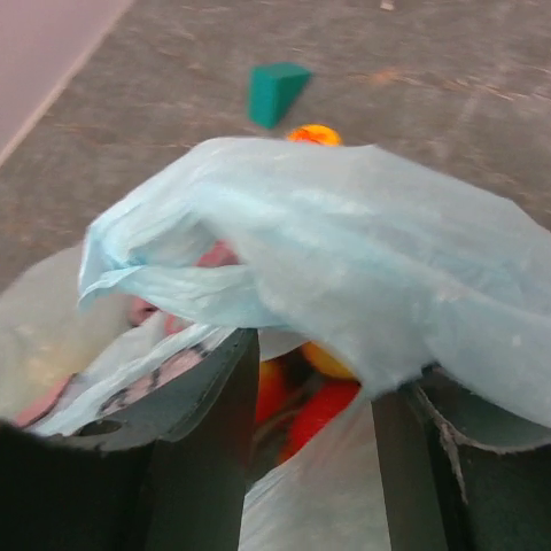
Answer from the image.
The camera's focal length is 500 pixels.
Input: The teal block located at (278, 80) doesn't move. Which way, right or left, does the plastic bag located at (403, 266) need to travel in the image to reach it?
Output: left
Input: Does the plastic bag located at (403, 266) have to move farther from or closer to the camera to get to the teal block located at (278, 80)?
Output: farther
Input: Is the gripper opening of 1.5 cm too narrow to fit around the teal block located at (278, 80)? Write 1 for yes and 0 for no.
Output: 1
Input: With the teal block located at (278, 80) as the reference, is the plastic bag located at (403, 266) down or up on screen?
Output: down
